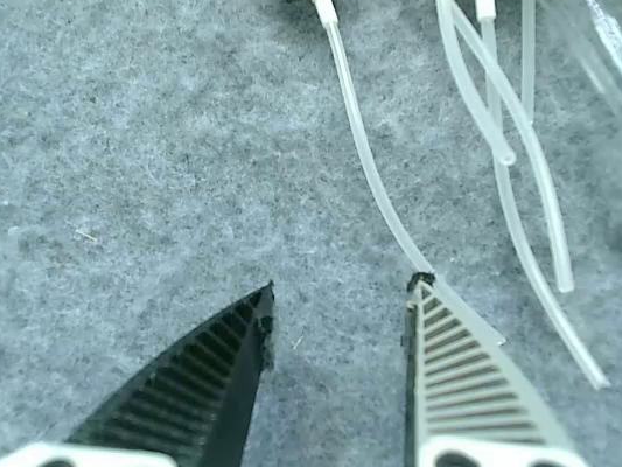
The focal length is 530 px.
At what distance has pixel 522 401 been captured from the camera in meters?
0.09

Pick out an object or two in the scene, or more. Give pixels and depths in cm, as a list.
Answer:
- dip tube (370, 167): 13.9 cm
- grey carpet (91, 119): 14.8 cm

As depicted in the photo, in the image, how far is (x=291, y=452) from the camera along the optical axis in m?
0.14

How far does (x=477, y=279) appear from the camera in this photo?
134mm

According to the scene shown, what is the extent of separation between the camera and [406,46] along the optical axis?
14.1cm

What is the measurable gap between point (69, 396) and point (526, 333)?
0.12 m

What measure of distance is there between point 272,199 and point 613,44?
9.4cm

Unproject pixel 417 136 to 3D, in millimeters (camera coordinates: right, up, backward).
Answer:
(28, 25, -138)

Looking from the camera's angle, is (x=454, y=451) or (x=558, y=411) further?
(x=558, y=411)

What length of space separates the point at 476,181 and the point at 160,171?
8.4 cm

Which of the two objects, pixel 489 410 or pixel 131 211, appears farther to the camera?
pixel 131 211

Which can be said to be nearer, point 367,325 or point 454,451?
point 454,451

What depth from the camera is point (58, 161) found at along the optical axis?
148mm

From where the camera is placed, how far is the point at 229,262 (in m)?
0.14

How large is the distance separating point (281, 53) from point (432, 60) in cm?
4.0

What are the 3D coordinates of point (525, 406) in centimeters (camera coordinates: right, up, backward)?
(3.5, -2.8, -8.8)

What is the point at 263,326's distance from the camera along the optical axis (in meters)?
0.12

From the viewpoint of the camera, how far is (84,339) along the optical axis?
0.468 ft
